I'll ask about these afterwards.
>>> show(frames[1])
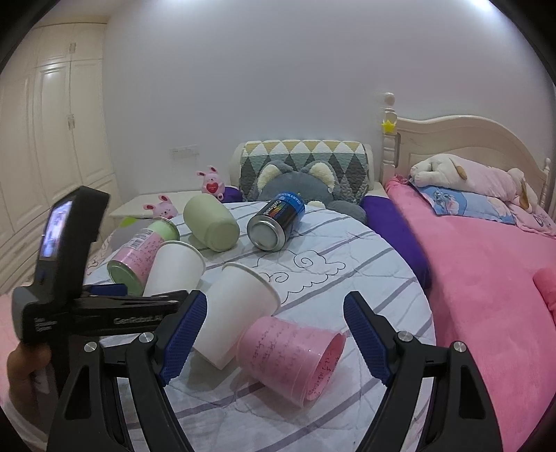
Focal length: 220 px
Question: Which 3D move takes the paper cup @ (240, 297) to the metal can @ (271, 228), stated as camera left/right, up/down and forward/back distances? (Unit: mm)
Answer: right 25, up 65 and forward 131

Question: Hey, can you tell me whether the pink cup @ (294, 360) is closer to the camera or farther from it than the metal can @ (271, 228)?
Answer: closer

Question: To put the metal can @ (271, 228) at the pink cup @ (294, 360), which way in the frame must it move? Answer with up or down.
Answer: down

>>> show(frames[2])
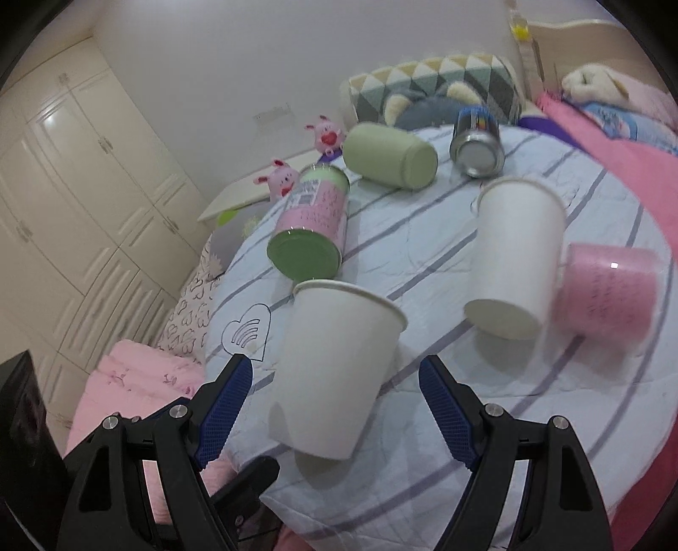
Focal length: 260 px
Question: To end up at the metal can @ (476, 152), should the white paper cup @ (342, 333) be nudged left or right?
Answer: right

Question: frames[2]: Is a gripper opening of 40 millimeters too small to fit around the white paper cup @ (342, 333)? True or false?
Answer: true

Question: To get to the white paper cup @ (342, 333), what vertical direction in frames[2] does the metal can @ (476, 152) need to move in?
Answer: down

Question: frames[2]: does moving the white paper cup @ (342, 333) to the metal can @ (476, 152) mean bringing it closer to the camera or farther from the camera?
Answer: farther

